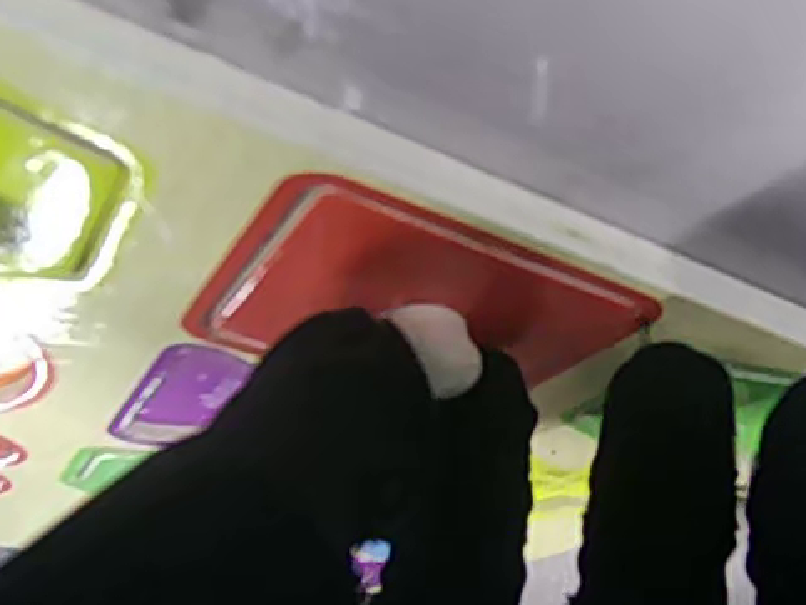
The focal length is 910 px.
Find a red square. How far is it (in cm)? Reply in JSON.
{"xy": [343, 246], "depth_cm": 10.5}
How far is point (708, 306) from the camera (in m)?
0.115
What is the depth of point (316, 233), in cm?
10.3
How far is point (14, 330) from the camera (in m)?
0.129
